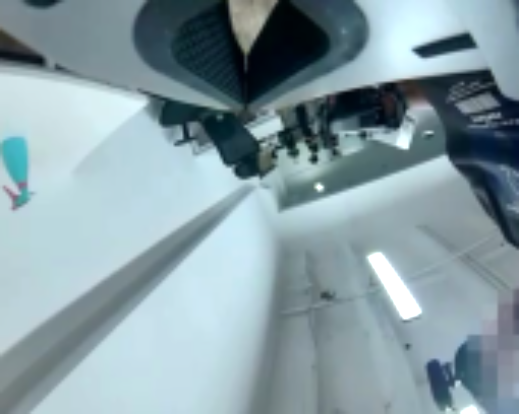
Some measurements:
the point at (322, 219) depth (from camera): 3.71 metres
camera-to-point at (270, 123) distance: 1.85 metres
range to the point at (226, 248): 1.66 metres
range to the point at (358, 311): 2.26 metres
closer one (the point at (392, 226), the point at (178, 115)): The point at (178, 115)
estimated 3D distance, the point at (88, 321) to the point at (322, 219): 3.72 metres
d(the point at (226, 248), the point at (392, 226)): 3.52 metres
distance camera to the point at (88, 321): 0.58 metres
